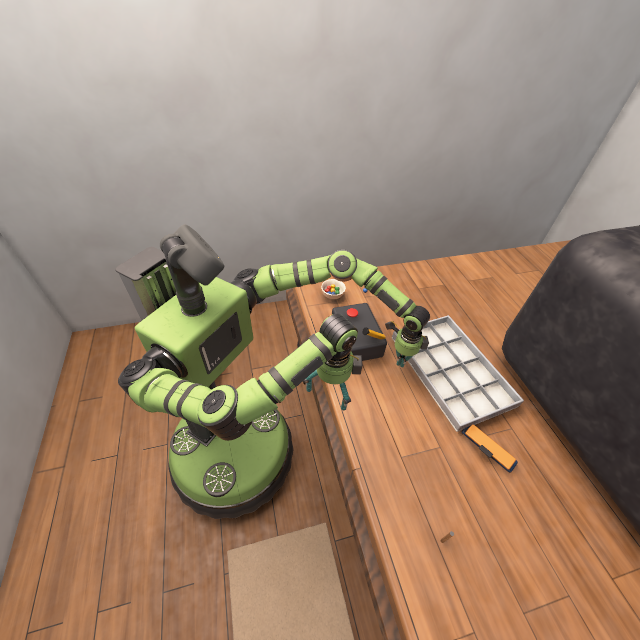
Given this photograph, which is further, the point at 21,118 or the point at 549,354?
the point at 21,118

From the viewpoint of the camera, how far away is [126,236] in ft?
6.31

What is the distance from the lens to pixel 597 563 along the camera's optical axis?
2.928ft

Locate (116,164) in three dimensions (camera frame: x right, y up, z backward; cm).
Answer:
(-96.4, 73.7, -165.7)

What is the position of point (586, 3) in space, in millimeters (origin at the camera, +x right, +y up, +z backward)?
(1278, 1517, -1677)

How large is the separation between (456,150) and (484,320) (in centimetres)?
116.8

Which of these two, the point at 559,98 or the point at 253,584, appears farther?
the point at 559,98

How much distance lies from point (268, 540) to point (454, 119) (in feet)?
7.59

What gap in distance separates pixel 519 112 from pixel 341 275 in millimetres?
1762

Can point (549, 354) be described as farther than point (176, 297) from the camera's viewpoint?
Yes

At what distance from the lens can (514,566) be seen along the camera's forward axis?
2.890 feet

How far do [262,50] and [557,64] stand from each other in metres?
1.56

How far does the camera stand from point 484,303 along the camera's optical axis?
5.055ft

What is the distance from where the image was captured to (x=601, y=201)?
92.56 inches

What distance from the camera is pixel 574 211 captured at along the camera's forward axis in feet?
8.35

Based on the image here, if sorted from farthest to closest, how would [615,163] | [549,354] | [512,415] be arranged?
[615,163] > [512,415] > [549,354]

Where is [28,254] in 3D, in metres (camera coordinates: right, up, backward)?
(-1.547, 0.348, -1.856)

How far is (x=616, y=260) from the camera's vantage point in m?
0.87

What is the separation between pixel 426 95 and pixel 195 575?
247.3 centimetres

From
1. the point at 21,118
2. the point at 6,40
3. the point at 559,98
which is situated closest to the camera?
the point at 6,40

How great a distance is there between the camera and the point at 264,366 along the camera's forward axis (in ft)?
7.12

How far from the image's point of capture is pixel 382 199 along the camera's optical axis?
217.2 centimetres

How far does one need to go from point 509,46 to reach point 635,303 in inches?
63.32
